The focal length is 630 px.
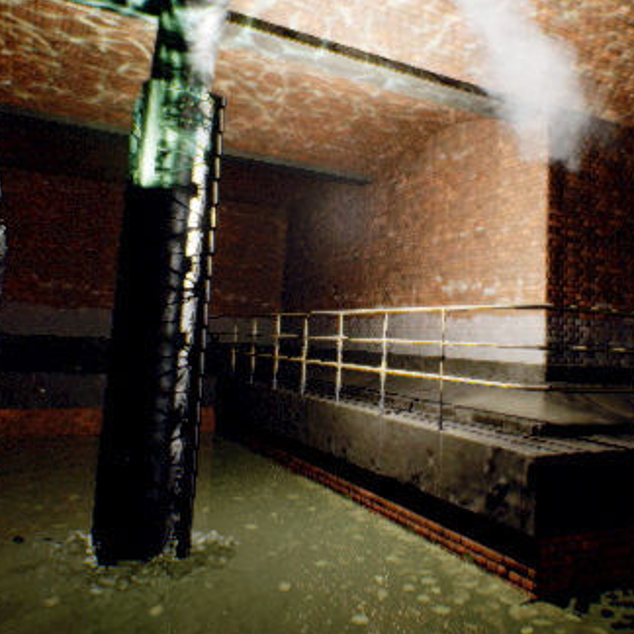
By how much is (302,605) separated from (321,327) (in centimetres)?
670

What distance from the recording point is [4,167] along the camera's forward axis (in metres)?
14.8

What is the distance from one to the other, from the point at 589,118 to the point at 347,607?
7.69 meters

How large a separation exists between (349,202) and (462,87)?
626cm

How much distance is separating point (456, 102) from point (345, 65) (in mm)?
1843

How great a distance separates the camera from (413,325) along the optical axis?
11425 millimetres

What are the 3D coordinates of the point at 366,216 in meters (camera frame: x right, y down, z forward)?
(1.11, -2.21, 13.34)

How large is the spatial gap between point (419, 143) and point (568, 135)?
3416mm

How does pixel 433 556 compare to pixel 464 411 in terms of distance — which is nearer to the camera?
pixel 433 556

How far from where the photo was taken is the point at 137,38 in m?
8.23

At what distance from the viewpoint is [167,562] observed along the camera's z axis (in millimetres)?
6362

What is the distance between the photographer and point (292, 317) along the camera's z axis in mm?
16793

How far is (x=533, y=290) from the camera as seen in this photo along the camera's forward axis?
8642 mm

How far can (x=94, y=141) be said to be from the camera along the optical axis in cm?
1336

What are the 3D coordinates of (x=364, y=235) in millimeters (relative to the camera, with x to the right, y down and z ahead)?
(1072, -1786, 13370)

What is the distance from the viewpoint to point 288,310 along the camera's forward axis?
17.1 m

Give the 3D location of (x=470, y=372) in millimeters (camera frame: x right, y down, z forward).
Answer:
(2427, 846, 9699)

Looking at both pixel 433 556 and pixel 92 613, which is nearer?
pixel 92 613

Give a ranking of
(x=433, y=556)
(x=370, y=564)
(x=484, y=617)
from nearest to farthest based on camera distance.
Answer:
(x=484, y=617) < (x=433, y=556) < (x=370, y=564)

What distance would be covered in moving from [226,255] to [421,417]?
406 inches

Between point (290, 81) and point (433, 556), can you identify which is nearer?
point (433, 556)

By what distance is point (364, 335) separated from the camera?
13101 millimetres

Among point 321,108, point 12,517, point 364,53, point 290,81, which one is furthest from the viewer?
point 12,517
